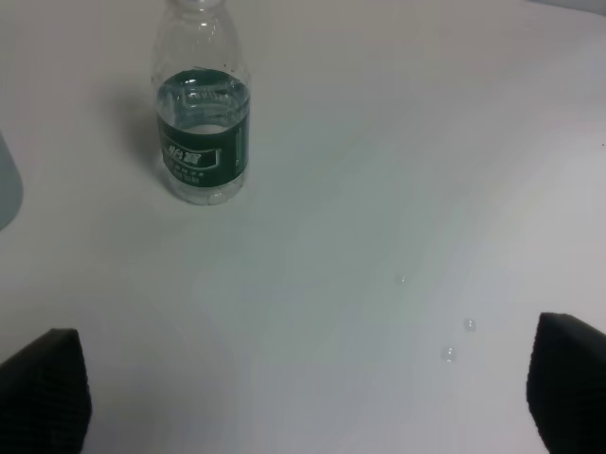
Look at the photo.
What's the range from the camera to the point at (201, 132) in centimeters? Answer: 34.3 cm
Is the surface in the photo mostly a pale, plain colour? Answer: Yes, the surface is mostly pale and plain.
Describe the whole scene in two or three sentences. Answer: A clear plastic bottle with a dark green label stands on a pale, smooth surface towards the upper left. A few small clear droplets or spots lie on the right side of the surface, and part of a greyish object shows at the left edge. Two dark gripper fingers reach in from the lower corners.
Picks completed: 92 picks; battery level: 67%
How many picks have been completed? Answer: 92 picks have been completed.
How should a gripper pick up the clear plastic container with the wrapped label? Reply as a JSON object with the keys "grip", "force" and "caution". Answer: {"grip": "close the jaws around the sides of the body", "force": "gentle but firm", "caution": "keep it upright and avoid crushing the thin plastic"}
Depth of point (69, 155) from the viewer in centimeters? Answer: 41.5 cm
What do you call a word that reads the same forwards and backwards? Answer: A palindrome
